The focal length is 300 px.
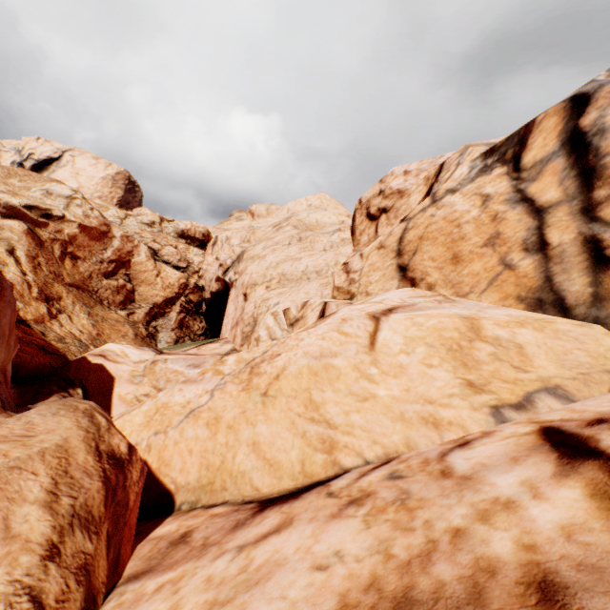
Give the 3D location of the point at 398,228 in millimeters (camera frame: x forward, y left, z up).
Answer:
(11969, -3684, 3011)

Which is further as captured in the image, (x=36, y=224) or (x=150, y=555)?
(x=36, y=224)

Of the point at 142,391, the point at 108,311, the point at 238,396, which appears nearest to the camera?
the point at 238,396

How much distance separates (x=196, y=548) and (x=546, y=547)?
3.72 meters

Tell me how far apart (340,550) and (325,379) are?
4198 millimetres

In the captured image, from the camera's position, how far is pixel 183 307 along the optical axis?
77.2ft

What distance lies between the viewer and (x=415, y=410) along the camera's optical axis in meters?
5.71

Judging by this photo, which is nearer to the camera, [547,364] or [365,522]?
[365,522]

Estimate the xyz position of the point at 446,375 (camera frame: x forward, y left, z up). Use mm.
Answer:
(6133, -2846, -1409)

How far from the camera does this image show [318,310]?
11.3 meters

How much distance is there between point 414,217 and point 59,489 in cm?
1185

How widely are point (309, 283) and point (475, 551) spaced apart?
42.8ft

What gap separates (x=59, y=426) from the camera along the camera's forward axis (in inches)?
153

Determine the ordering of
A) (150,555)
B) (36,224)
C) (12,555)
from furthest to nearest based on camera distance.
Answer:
1. (36,224)
2. (150,555)
3. (12,555)

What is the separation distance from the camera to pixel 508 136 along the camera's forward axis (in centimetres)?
938

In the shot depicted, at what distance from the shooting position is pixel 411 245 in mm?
10867

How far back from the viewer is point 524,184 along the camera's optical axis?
8.45 meters

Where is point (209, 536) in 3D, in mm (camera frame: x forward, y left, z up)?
(4035, 1267, -3058)

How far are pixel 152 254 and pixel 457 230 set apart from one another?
20315mm

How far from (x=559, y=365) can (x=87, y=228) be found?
22.3 metres

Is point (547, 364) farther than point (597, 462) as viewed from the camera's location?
Yes

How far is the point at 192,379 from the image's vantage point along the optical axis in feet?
29.9

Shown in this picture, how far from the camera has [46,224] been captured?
16.0 m
